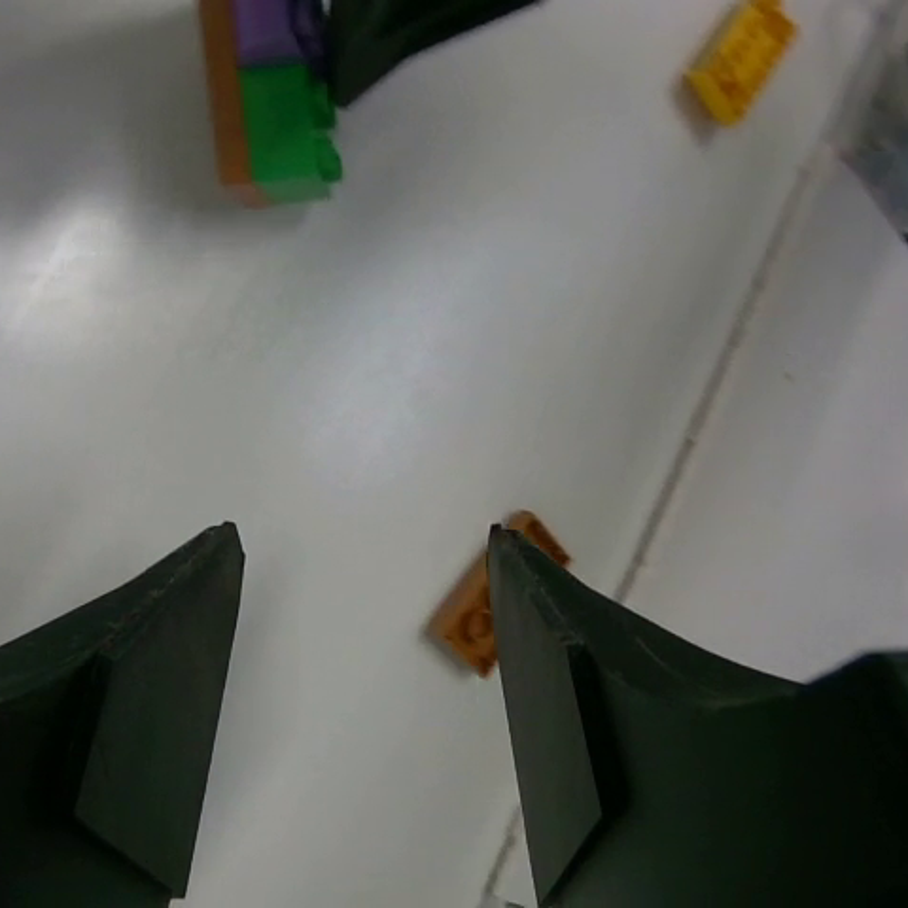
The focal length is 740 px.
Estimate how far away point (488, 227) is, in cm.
29.7
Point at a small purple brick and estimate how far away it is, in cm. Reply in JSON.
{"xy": [267, 38], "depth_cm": 20.5}
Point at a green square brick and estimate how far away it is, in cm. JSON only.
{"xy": [288, 108], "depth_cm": 21.0}
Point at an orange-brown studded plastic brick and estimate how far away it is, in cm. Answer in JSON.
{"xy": [460, 625], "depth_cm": 29.3}
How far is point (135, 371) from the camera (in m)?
0.238
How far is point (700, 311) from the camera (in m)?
0.357
